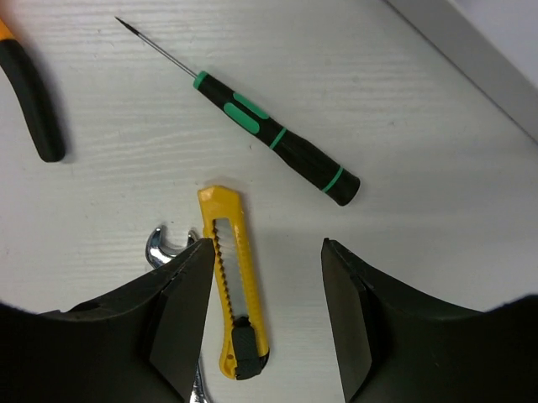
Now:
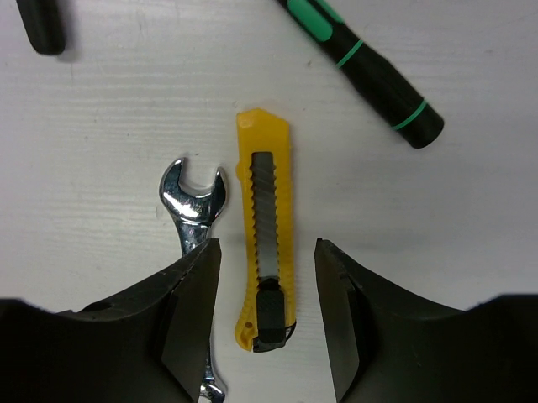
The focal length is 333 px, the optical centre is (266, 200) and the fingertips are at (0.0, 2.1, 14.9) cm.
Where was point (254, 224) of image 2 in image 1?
[222, 274]
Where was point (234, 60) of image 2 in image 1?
[192, 150]
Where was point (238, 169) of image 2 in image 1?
[204, 232]
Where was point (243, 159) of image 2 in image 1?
[207, 225]
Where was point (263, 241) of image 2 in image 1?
[231, 287]
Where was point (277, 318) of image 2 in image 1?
[251, 350]
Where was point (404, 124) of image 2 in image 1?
[329, 187]
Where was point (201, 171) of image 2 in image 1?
[177, 235]
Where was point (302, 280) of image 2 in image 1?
[269, 316]
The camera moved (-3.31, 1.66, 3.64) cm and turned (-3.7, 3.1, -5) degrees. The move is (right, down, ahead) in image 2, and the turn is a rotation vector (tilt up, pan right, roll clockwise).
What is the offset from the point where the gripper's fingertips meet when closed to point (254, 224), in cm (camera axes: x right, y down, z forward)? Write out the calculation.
In image 1: (222, 274)
Lens distortion: small
Corrected for the turn = (222, 274) rotated by (3.7, -3.1, 5) degrees = (199, 247)
Shift in x = 199 - 254 = -55 px
Pixels from centre = 199 - 266 = -67 px
Depth = (focal length * move right - pixels from centre * move ahead) / shift = (333 * (-3.31) - (-67) * 3.64) / (-55) = (-1102.23 - (-243.88)) / (-55) = -858.35 / (-55) = 15.6 cm
Right of the camera = (x - centre x) * depth / focal length = (254 - 266) * 15.6 / 333 = -0.6 cm
Down from the camera = (y - centre y) * depth / focal length = (224 - 200) * 15.6 / 333 = 1.1 cm
Offset = (right, down, depth) - fingertips = (-0.6, 1.1, 15.6) - (0.0, 2.1, 14.9) = (-0.6, -1.0, 0.7) cm
Is that point where the fingertips would close? maybe
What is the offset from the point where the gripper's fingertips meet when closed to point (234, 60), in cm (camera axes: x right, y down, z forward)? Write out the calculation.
In image 1: (192, 150)
Lens distortion: small
Corrected for the turn = (192, 150) rotated by (3.7, -3.1, 5) degrees = (178, 120)
Shift in y = 120 - 60 = 60 px
Pixels from centre = 120 - 200 = -80 px
Depth = (focal length * move down - pixels from centre * move ahead) / shift = (333 * 1.66 - (-80) * 3.64) / 60 = (552.78 - (-291.2)) / 60 = 843.98 / 60 = 14.1 cm
Right of the camera = (x - centre x) * depth / focal length = (234 - 266) * 14.1 / 333 = -1.4 cm
Down from the camera = (y - centre y) * depth / focal length = (60 - 200) * 14.1 / 333 = -5.9 cm
Offset = (right, down, depth) - fingertips = (-1.4, -5.9, 14.1) - (0.0, 2.1, 14.9) = (-1.4, -8.0, -0.8) cm
Is that point where the fingertips would close? no
